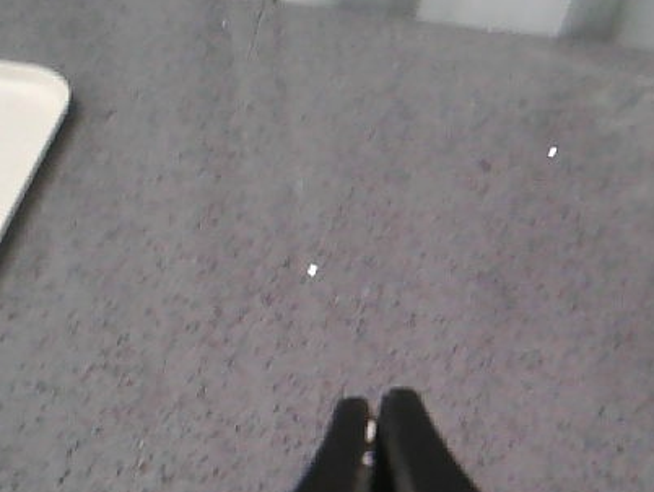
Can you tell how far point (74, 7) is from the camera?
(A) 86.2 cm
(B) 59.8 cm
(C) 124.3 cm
B

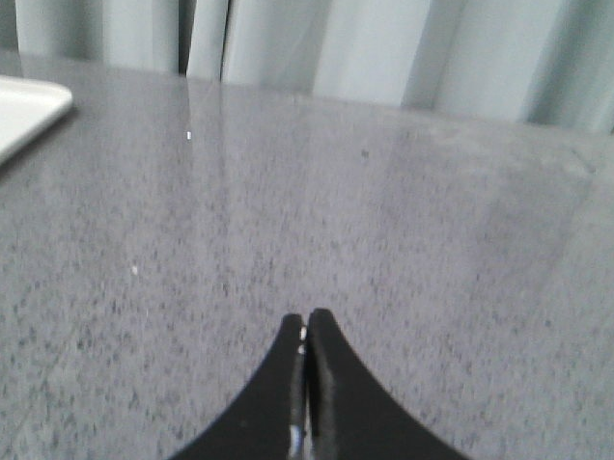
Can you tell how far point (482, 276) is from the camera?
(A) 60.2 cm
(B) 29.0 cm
B

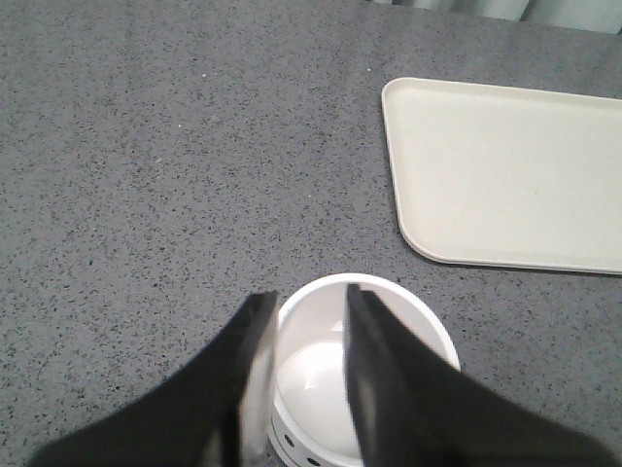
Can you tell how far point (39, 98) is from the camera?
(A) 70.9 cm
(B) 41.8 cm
B

